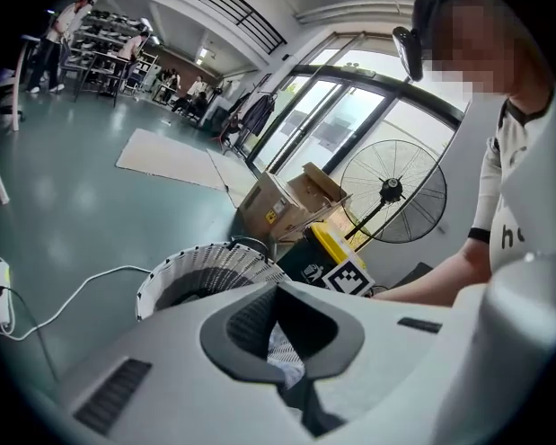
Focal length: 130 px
Q1. Is the camera closer to the surface at (189, 142) than to the cardboard box at (278, 210)?
A1. no

Q2. the surface at (184, 278) further from lens than the surface at (336, 250)
A2. no

Q3. how far is the cardboard box at (278, 210) from the floor fan at (392, 191) in real life
A3. approx. 33.6 inches

Q4. Camera-to-floor fan at (392, 191) range?
A4. approx. 30.9 inches

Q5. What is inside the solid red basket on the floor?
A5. The basket is black and white, not red.

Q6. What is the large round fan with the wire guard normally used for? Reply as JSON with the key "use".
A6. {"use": "moving air to cool people or a room"}

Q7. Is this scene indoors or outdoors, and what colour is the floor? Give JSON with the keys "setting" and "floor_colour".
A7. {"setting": "indoors", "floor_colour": "green"}

